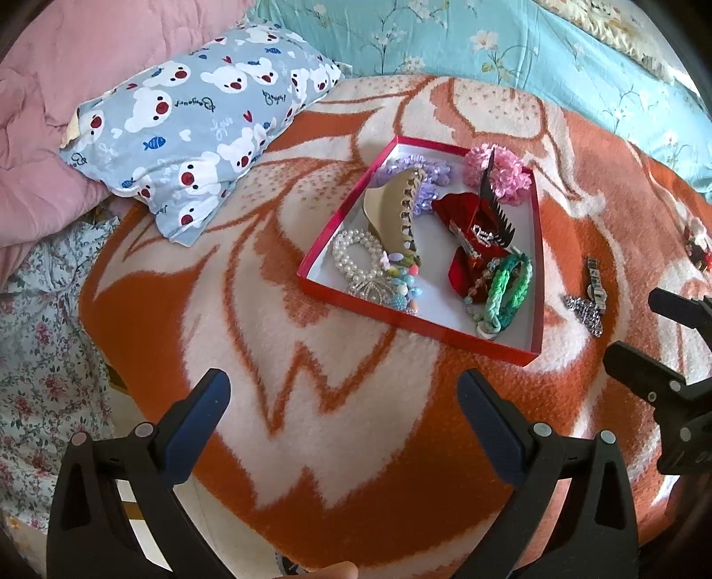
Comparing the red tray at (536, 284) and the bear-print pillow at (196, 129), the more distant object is the bear-print pillow.
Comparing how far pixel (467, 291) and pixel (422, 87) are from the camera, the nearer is pixel (467, 291).
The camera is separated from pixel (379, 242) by 259 millimeters.
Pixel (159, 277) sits 297 millimeters from the camera.
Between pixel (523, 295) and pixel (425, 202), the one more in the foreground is pixel (523, 295).
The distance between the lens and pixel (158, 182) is 293 millimeters.
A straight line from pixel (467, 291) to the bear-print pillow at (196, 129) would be 386 millimeters long.
